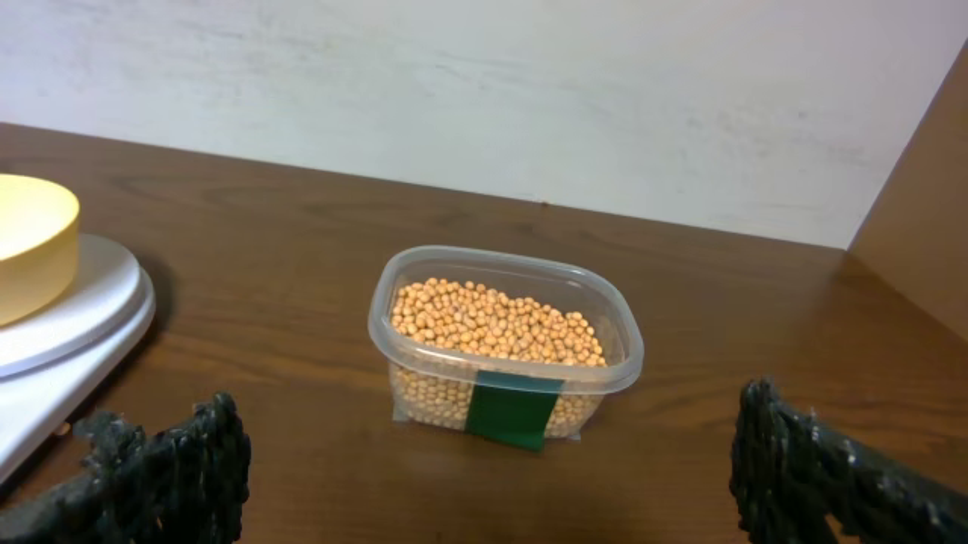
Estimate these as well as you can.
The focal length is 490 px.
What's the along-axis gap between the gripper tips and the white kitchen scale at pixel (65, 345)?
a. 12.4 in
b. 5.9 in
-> b.
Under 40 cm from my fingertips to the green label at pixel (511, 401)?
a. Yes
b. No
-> a.
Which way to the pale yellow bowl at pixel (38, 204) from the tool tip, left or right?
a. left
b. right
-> a.
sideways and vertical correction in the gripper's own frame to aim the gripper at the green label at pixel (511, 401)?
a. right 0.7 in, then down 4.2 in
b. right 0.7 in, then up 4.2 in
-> a.
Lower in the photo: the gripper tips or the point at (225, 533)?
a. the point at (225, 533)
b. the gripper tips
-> a.
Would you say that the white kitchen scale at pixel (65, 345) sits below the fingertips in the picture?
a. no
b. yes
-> a.
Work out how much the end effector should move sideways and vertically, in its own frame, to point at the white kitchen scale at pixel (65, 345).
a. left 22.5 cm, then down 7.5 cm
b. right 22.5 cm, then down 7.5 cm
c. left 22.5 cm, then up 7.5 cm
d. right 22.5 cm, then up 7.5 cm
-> a.
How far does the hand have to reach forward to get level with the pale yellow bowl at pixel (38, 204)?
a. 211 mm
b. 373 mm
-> a.
